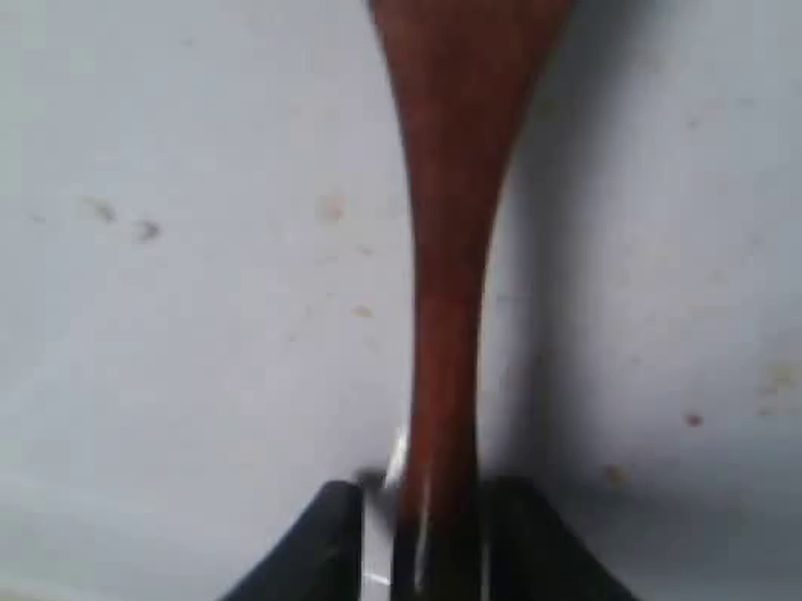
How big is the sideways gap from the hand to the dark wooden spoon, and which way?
Right: 3 millimetres.
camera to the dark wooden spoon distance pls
74 millimetres.
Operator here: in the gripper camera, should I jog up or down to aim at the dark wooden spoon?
Up.
